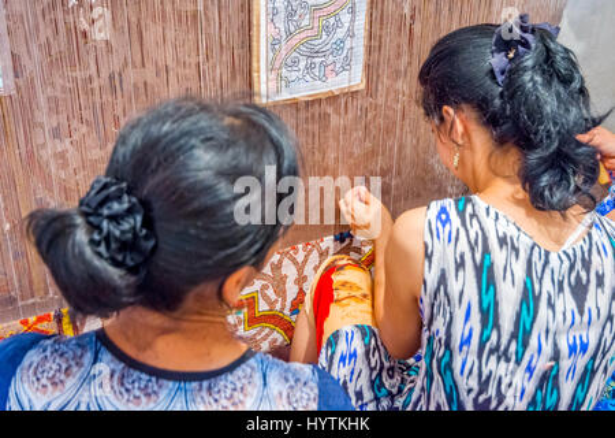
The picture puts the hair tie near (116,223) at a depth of 0.963 meters.
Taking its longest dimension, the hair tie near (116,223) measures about 0.095 meters.
